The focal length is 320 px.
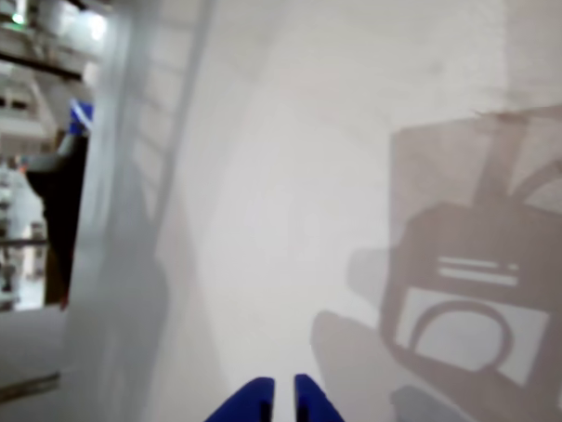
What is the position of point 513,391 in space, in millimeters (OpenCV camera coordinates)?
(55, 43, 76)

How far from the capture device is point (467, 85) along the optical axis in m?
0.081

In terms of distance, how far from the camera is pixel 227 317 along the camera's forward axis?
6.39 inches

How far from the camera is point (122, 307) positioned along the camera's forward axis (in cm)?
28.2

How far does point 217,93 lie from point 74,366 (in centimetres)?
45.0

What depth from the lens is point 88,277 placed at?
1.197 ft

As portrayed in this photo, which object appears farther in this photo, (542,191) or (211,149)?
(211,149)

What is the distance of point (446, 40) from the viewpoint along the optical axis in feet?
0.275

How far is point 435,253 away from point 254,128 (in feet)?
0.299

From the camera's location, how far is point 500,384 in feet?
0.254

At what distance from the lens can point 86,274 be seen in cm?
36.9

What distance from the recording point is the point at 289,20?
0.125 meters

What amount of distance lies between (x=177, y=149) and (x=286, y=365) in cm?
14.0

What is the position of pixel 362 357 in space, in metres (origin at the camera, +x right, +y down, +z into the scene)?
(0.027, 0.048, 0.106)

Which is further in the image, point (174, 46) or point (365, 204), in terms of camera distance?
point (174, 46)

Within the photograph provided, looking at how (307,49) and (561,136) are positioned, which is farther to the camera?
(307,49)

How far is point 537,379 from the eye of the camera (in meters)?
0.072

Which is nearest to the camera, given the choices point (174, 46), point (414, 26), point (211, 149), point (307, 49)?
point (414, 26)

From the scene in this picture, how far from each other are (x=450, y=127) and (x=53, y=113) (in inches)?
57.52

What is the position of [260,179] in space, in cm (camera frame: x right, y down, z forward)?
(-0.9, -1.4, 14.1)

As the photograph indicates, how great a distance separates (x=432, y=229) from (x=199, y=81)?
146mm

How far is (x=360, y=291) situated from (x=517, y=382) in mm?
45

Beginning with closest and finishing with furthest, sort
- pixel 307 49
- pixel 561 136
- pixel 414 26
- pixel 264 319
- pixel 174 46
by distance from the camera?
1. pixel 561 136
2. pixel 414 26
3. pixel 307 49
4. pixel 264 319
5. pixel 174 46
